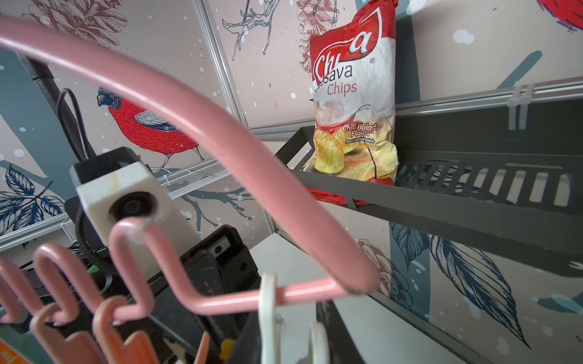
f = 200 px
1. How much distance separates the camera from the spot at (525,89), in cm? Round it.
about 20 cm
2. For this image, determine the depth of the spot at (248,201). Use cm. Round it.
about 88 cm
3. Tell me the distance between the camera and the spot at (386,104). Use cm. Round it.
about 25 cm
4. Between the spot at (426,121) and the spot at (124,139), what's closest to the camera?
the spot at (426,121)
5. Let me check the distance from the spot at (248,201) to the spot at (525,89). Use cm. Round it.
about 81 cm
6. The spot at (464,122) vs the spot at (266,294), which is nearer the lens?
the spot at (266,294)
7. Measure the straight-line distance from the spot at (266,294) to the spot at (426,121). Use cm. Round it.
about 29 cm
